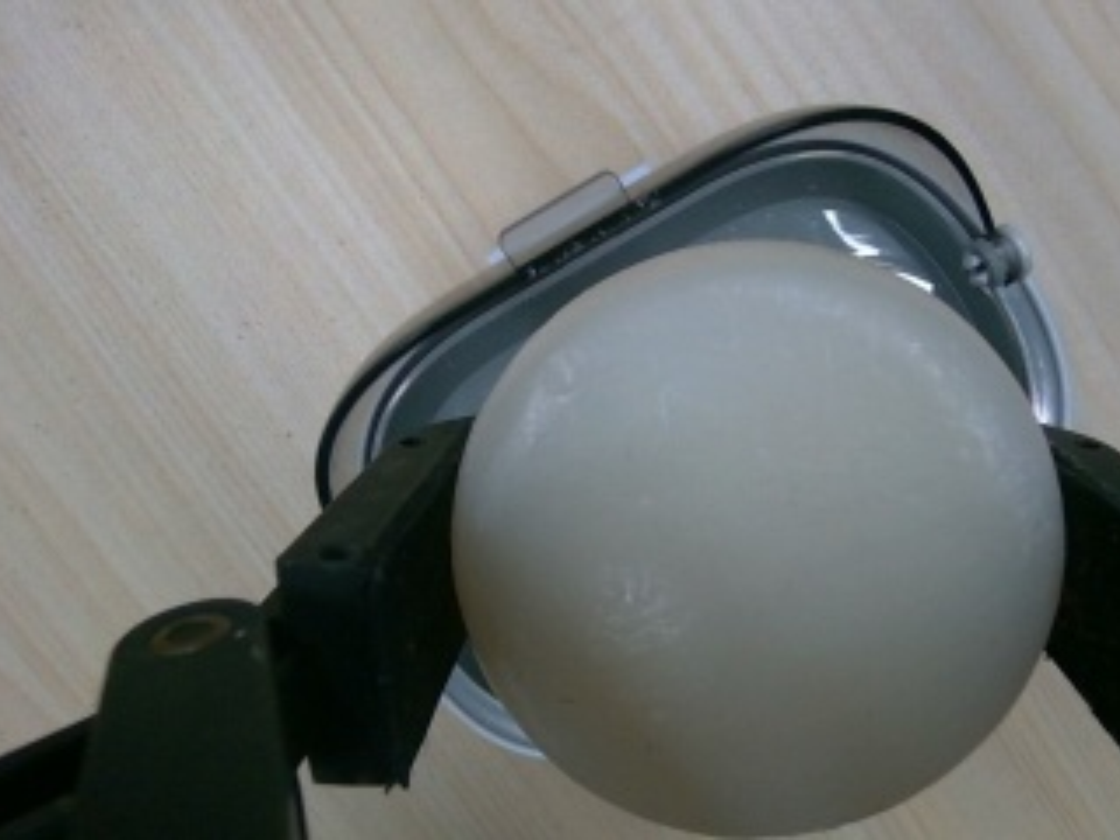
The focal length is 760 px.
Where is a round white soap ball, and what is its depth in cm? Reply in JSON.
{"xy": [761, 516], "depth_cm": 7.4}
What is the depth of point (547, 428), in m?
0.075
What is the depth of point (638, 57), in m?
0.172
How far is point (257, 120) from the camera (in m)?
0.173
